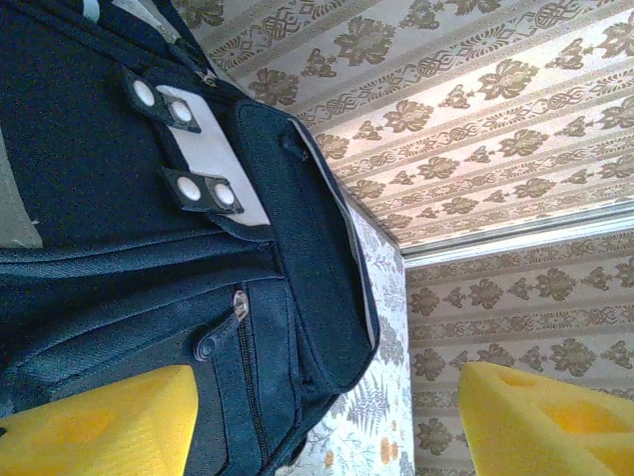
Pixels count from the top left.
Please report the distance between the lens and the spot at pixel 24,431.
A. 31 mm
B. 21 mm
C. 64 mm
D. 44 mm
C
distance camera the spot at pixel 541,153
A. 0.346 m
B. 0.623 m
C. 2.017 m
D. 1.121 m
B
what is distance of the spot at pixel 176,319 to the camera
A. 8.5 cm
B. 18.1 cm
B
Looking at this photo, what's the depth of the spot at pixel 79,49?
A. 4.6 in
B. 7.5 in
B
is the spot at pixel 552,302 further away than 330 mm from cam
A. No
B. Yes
B
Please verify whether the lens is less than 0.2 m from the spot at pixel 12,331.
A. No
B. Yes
B
